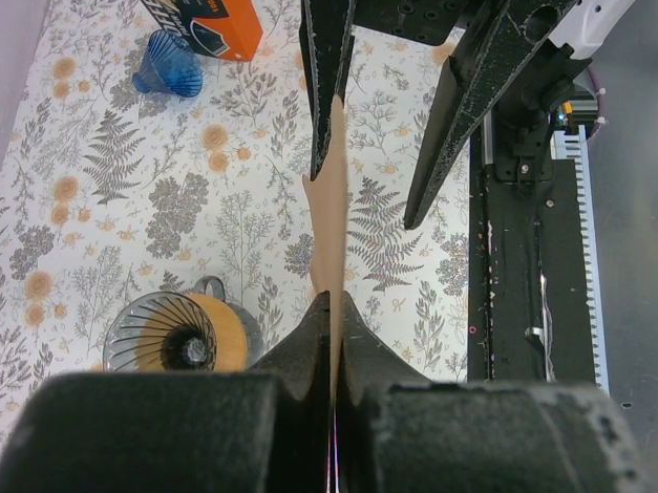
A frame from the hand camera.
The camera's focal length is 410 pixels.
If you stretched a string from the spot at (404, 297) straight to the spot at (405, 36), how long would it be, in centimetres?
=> 37.8 centimetres
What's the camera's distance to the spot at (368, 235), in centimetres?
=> 53.9 centimetres
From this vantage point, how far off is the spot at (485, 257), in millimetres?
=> 512 millimetres
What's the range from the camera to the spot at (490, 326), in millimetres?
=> 490 millimetres
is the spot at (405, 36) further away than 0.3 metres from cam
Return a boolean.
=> False
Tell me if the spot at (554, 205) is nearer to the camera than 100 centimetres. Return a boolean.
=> True
